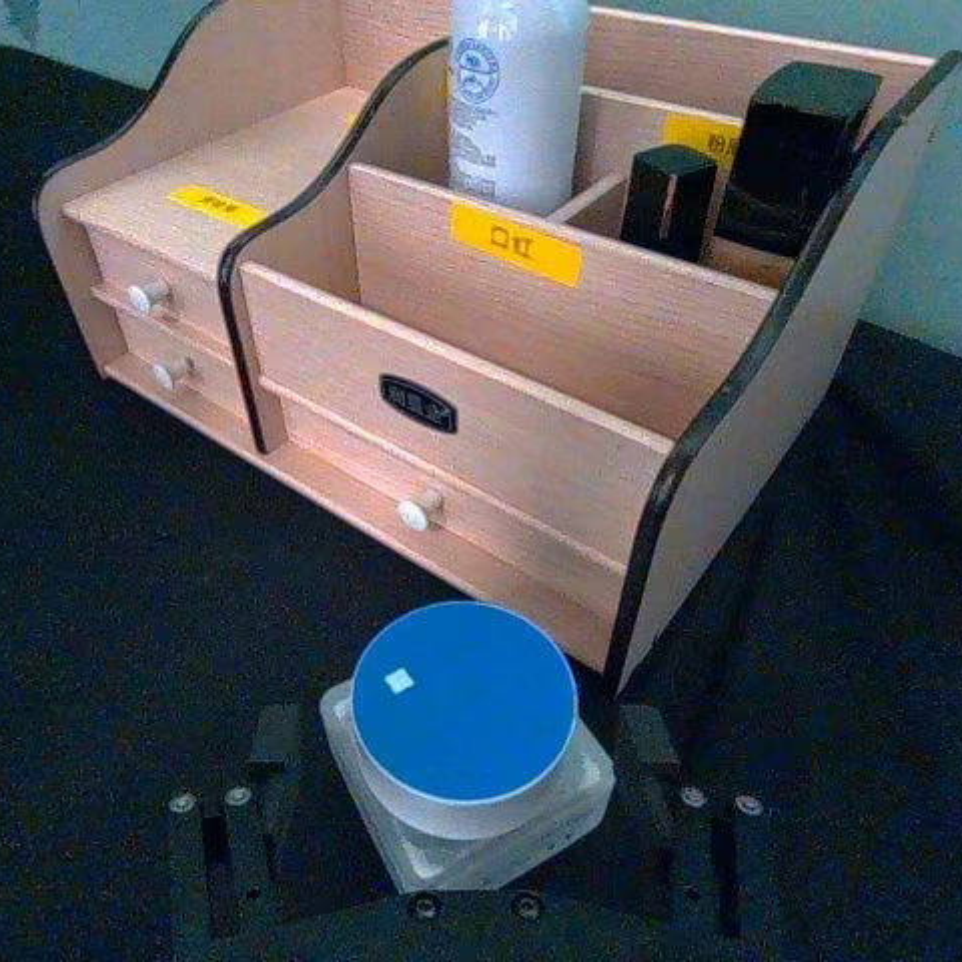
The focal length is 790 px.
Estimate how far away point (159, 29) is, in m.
0.63
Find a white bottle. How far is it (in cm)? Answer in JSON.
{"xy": [518, 51], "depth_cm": 23.8}
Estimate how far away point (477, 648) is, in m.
0.19
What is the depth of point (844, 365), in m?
0.35
